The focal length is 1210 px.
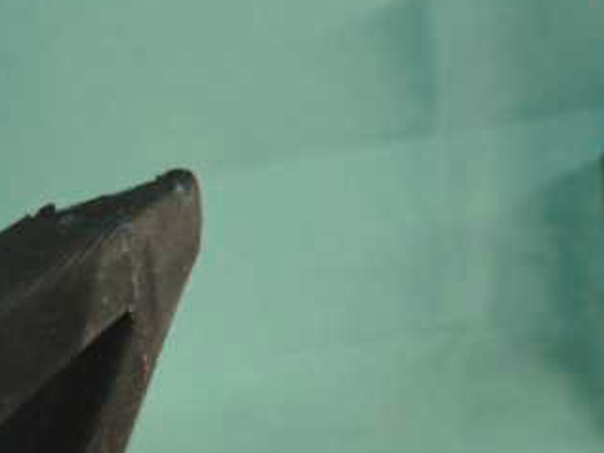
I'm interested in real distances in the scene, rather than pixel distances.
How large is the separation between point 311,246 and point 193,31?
0.089 metres

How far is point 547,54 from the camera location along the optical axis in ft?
1.306

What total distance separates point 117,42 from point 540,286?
0.577ft

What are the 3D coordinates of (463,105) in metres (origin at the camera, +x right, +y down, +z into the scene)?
(0.054, -0.041, 0.405)

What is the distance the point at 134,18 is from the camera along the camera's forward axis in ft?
1.254

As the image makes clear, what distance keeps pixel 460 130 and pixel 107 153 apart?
0.387 feet

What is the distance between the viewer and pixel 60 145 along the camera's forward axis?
1.320ft

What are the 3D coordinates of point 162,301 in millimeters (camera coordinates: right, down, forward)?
(-18, 10, 157)

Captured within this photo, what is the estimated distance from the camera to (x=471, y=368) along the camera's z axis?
458mm

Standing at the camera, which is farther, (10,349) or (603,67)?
(603,67)

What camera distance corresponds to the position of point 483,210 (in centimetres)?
42.5

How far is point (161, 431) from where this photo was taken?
0.463m

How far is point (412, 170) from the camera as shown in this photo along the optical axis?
1.363 feet

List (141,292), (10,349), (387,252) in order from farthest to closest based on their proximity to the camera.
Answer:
1. (387,252)
2. (141,292)
3. (10,349)

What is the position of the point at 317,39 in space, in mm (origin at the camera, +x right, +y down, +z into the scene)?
(5, -61, 390)

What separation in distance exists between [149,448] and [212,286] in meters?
0.075

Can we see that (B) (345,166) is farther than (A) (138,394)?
Yes

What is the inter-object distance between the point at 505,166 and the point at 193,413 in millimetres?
149

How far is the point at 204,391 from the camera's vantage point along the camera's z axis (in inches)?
17.90

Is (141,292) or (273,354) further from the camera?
(273,354)

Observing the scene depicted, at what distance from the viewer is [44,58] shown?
38.7cm

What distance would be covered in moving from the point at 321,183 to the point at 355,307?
0.172 ft

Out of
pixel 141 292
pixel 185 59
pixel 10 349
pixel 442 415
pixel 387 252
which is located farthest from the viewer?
pixel 442 415
